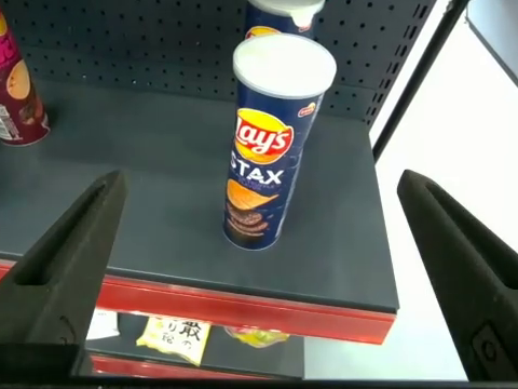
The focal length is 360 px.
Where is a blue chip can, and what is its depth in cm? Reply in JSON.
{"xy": [275, 16], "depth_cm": 29.6}
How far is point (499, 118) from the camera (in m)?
2.153
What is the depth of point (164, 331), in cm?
69.9
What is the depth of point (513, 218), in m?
1.708
